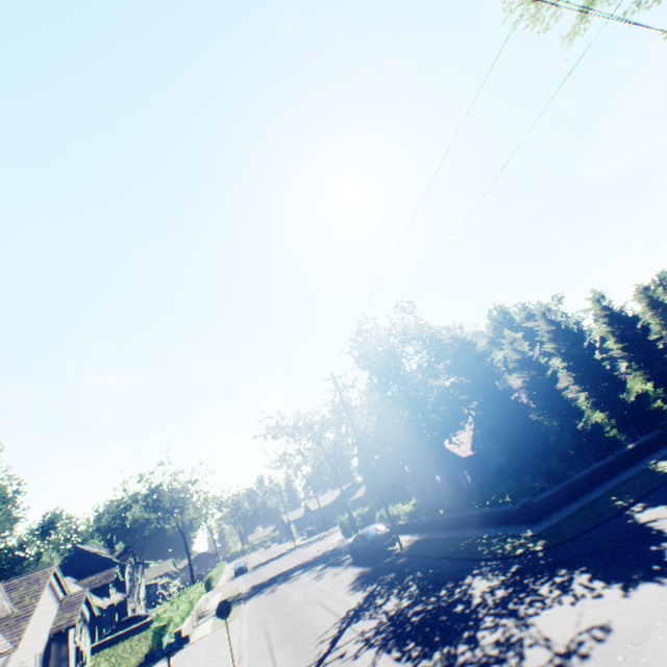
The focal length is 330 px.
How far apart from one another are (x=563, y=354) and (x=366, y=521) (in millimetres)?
31277

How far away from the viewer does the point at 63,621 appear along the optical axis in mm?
25656

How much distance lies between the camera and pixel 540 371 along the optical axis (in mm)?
20594

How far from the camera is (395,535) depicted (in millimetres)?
20359

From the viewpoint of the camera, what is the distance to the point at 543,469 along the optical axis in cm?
1602

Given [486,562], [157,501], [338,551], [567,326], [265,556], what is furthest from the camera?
[265,556]

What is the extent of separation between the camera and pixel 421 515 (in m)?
24.8

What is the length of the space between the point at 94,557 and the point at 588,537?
56.8 m

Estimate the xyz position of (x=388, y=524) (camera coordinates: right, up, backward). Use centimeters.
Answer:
(460, -1609, -2806)

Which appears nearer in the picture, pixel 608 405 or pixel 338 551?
pixel 608 405

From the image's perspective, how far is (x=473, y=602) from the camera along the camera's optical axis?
377 inches

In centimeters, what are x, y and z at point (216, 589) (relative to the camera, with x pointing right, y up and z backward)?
(-1538, -3356, -4375)

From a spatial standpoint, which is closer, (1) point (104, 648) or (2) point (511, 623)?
(2) point (511, 623)

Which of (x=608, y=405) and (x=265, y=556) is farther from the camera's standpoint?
(x=265, y=556)

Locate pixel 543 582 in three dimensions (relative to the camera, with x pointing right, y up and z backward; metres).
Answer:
(5.71, -6.76, -9.07)

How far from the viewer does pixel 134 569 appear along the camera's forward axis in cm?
4797

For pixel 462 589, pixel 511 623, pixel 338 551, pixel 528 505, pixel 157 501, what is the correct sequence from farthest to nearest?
pixel 157 501
pixel 338 551
pixel 528 505
pixel 462 589
pixel 511 623

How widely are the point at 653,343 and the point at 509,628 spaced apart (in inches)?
1006

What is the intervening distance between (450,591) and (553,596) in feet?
13.0

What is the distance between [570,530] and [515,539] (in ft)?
7.53

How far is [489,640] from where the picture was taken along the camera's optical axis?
295 inches

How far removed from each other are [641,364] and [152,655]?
3236cm

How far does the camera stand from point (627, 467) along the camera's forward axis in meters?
16.9
